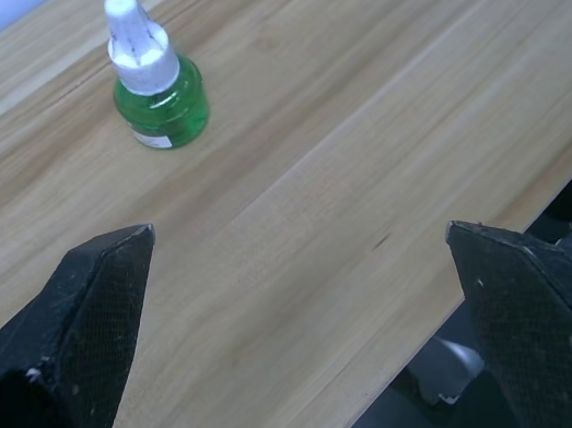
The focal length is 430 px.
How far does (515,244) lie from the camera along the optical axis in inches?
3.27

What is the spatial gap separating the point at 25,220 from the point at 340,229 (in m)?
0.167

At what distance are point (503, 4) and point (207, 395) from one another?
0.285m

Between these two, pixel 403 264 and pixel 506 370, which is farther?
pixel 403 264

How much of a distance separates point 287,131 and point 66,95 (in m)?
0.136

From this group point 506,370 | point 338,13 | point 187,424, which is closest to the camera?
point 506,370

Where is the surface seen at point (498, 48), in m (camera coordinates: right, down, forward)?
(0.127, -0.099, 0.260)

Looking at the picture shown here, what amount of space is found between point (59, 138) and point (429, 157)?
0.209 meters

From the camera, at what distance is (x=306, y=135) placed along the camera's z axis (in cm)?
24.2

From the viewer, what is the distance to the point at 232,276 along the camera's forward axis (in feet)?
0.710

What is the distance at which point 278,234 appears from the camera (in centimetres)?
22.3

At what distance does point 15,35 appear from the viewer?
269mm

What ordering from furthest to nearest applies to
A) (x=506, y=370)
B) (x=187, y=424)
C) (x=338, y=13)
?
(x=338, y=13), (x=187, y=424), (x=506, y=370)

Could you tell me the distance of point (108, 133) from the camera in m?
0.243

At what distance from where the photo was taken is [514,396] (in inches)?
3.13

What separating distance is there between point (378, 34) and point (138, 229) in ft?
0.729

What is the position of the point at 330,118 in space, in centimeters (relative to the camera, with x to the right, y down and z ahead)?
(2.5, -5.4, 24.6)

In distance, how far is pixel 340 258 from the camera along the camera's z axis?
220 millimetres

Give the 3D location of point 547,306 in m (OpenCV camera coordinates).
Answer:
(0.041, 0.014, 0.070)

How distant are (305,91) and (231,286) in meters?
0.120

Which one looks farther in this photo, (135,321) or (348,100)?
(348,100)

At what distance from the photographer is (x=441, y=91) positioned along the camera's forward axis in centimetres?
25.0

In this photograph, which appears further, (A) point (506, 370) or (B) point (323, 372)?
(B) point (323, 372)
